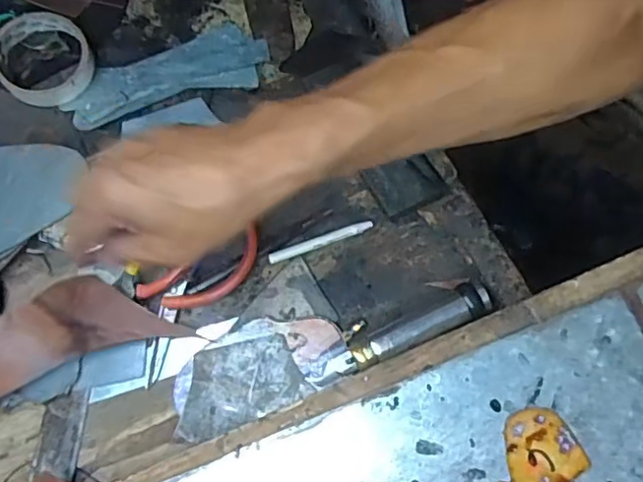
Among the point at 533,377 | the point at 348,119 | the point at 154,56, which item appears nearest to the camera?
the point at 348,119

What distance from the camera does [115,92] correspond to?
0.559 metres

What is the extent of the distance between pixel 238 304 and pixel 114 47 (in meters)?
0.302

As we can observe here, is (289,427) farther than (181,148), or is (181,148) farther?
(289,427)

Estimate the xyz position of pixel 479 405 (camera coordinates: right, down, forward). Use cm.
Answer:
(10.6, 11.0, 39.6)

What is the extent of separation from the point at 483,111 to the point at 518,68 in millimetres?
28

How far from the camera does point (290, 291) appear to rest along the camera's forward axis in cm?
45.8

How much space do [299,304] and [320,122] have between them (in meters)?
0.186

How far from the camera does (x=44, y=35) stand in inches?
22.25

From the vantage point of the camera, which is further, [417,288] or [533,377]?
[417,288]

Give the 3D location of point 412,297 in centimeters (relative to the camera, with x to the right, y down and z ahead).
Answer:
(6.9, 4.3, 45.2)

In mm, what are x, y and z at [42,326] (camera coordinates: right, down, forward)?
(-206, 63, 437)

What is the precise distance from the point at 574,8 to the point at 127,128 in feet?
1.227

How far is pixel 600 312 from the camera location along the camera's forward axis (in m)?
0.403

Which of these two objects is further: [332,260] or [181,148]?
[332,260]

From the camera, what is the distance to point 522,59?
31.5 centimetres

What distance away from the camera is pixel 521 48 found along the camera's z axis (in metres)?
0.315

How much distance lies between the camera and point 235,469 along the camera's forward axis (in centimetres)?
39.4

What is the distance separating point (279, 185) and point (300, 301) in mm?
167

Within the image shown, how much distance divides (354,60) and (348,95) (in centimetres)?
23.4

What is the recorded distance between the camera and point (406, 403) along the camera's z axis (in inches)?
15.74

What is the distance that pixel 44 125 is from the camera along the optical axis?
54.8 cm

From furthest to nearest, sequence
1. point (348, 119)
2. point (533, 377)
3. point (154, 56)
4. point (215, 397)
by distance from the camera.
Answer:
point (154, 56), point (215, 397), point (533, 377), point (348, 119)
